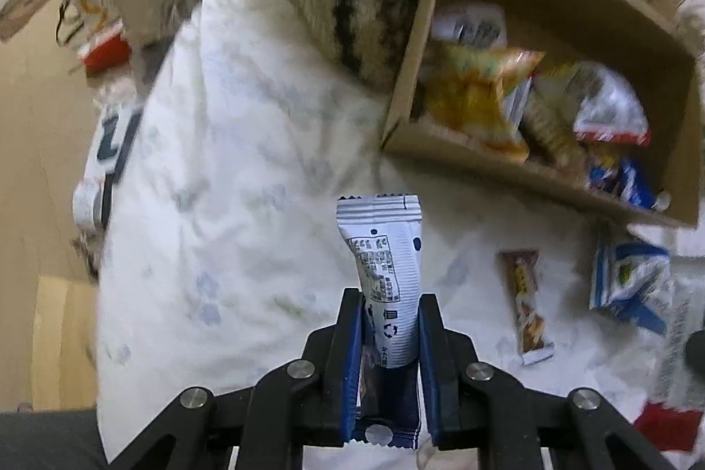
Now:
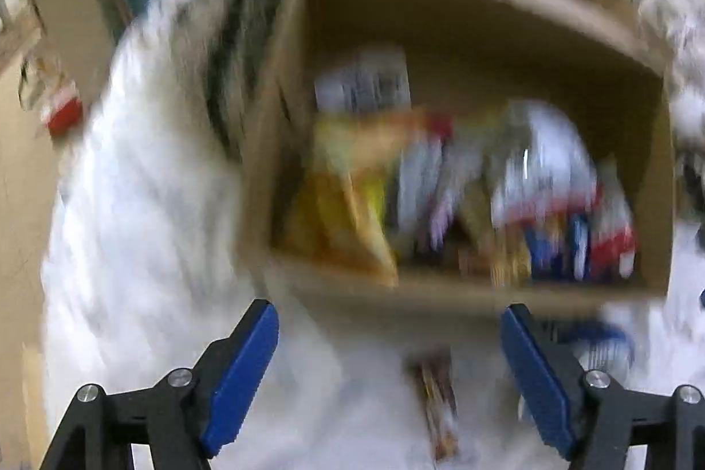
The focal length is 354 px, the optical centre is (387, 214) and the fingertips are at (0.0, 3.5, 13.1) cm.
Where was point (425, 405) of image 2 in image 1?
[514, 299]
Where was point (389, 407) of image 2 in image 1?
[486, 296]
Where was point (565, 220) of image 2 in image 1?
[618, 157]
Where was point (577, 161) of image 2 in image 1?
[633, 109]
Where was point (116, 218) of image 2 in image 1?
[222, 102]
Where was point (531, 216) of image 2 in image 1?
[600, 138]
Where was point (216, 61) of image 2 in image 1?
out of view
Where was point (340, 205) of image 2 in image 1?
[482, 95]
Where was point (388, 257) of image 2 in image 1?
[512, 141]
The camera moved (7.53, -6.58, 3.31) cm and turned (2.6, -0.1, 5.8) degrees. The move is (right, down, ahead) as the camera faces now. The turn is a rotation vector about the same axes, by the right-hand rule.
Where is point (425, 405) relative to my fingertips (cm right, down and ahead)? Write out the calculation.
Match in image 1: (514, 299)
Lens distortion: too large to triangulate
Depth by eye ≈ 20.7 cm
Right of the camera ≈ 2.5 cm
Down from the camera ≈ 12.6 cm
Offset = (right, down, depth) − fingertips = (2.5, 12.6, 20.7) − (0.0, 3.5, 13.1) = (2.5, 9.1, 7.6) cm
Would closing now pinch that exact spot? no
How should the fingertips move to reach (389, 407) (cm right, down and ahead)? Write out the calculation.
Match in image 1: (486, 296)
Lens distortion: too large to triangulate
Depth by eye ≈ 20.4 cm
Right of the camera ≈ 0.1 cm
Down from the camera ≈ 12.5 cm
Offset = (right, down, depth) − fingertips = (0.1, 12.5, 20.4) − (0.0, 3.5, 13.1) = (0.1, 9.0, 7.3) cm
Would closing now pinch that exact spot? no
